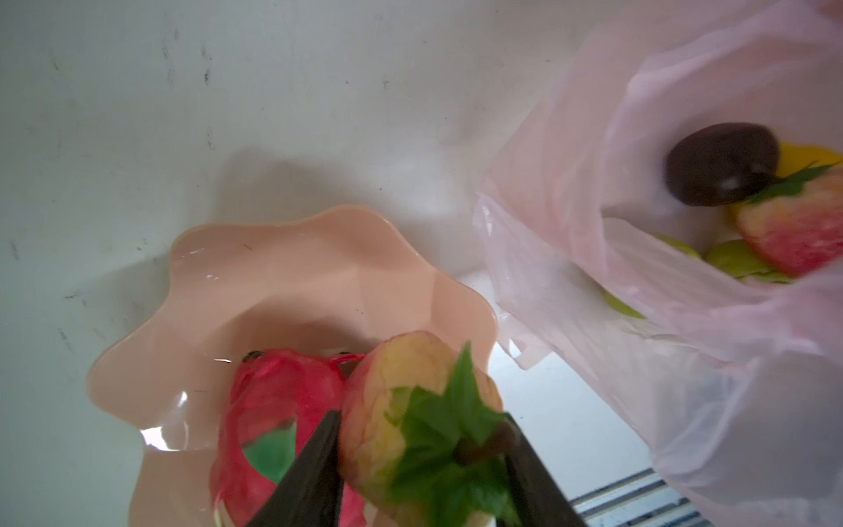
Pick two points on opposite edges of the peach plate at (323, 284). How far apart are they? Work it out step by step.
Actual span ~ 21.0 cm
Edges: (125, 421), (418, 253)
Apparent span = sqrt((418 - 125)**2 + (421 - 253)**2) = 338 px
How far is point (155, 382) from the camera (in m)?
0.192
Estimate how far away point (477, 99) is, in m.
0.230
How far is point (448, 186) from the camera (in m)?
0.236
